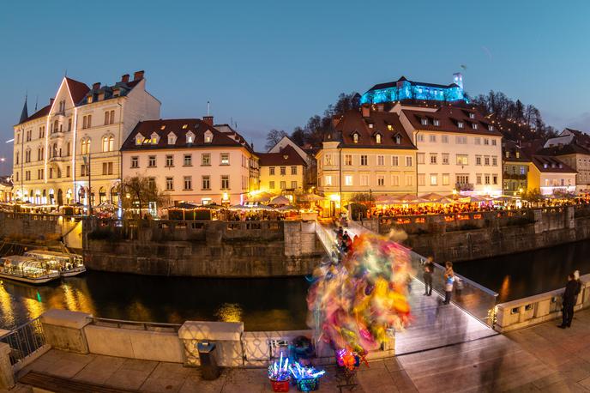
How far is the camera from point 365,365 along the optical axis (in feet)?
24.6

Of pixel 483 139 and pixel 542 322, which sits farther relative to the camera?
pixel 483 139

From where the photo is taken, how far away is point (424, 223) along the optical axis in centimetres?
2869

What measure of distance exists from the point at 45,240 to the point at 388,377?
39.8 metres

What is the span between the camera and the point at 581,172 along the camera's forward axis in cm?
6353

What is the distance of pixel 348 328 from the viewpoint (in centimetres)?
621

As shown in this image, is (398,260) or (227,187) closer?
(398,260)

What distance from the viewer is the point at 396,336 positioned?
914cm

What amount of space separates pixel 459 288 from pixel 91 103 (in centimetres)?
5375

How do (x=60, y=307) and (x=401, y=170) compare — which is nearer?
(x=60, y=307)

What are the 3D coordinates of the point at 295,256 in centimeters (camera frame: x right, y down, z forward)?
(3, 478, 2528)

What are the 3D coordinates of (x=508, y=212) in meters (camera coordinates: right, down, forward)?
(22.17, 1.65, 32.78)

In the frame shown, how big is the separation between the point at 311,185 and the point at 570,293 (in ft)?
154

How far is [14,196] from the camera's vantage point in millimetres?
59719

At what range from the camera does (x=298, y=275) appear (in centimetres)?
2541

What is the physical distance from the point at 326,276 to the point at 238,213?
79.0ft

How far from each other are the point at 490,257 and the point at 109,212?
4217 cm

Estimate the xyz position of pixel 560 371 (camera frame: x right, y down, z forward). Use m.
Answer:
(6.20, 4.08, 7.36)

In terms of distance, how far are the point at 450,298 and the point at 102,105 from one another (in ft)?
168

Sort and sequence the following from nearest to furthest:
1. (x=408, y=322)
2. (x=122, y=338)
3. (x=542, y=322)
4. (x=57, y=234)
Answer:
(x=408, y=322)
(x=122, y=338)
(x=542, y=322)
(x=57, y=234)

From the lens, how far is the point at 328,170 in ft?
132

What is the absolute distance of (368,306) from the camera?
6.19 meters

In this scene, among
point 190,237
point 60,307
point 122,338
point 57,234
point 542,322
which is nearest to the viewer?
point 122,338
